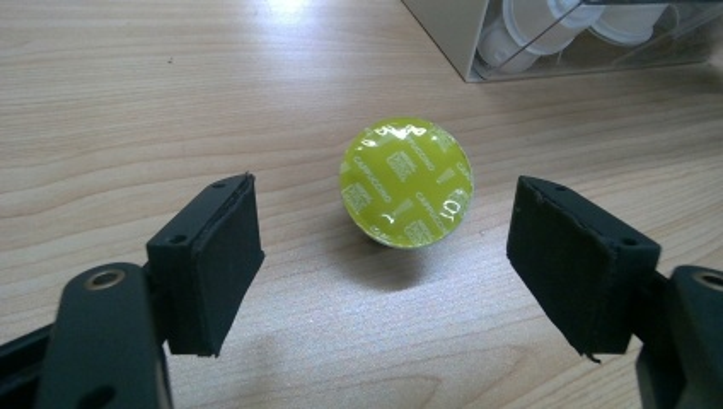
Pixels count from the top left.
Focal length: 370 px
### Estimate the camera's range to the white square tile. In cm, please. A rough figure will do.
I don't see a white square tile.

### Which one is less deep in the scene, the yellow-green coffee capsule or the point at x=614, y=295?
The point at x=614, y=295.

